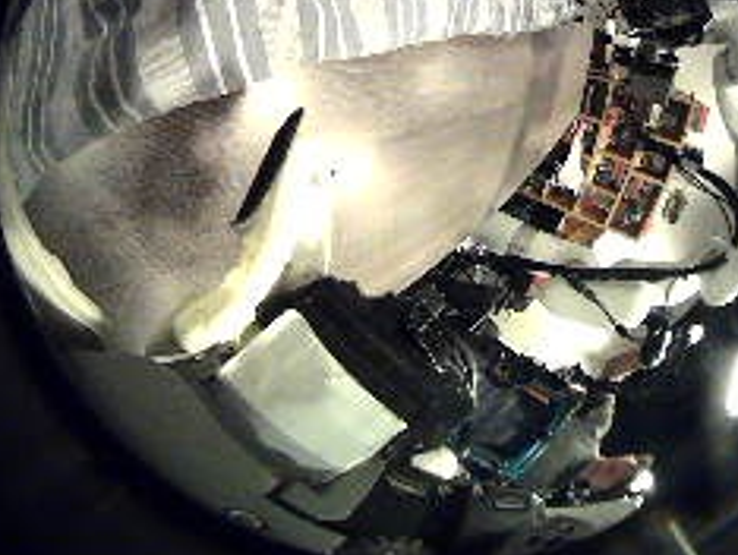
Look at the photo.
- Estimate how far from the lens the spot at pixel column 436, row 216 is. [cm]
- 29.5 centimetres.
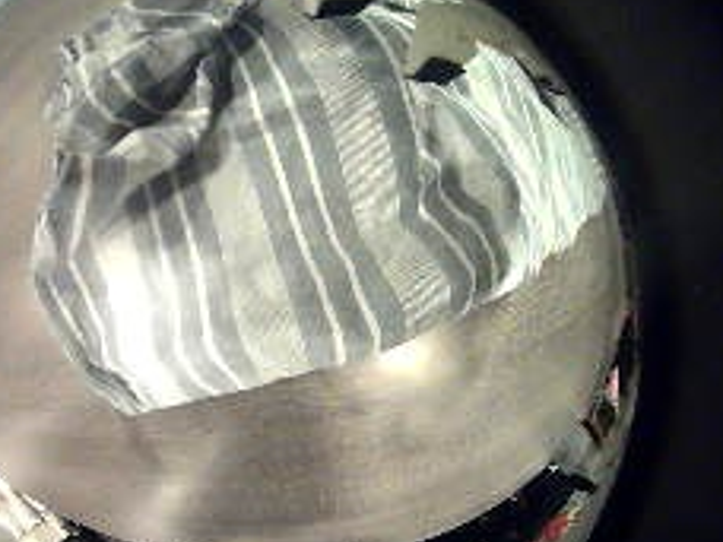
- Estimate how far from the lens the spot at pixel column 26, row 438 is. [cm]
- 2.4 centimetres.
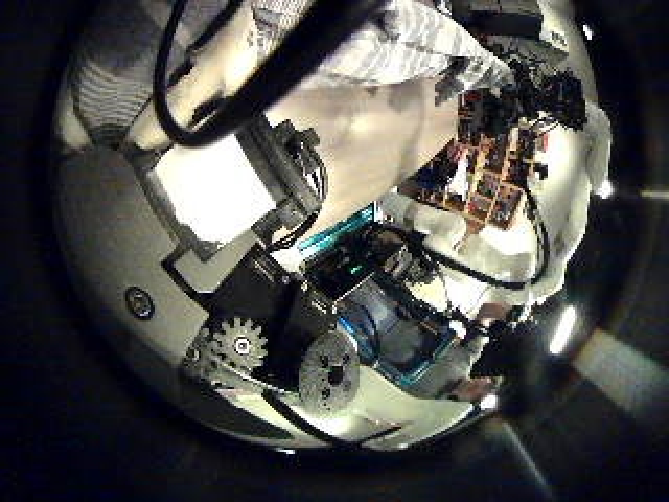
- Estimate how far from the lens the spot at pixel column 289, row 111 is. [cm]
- 24.7 centimetres.
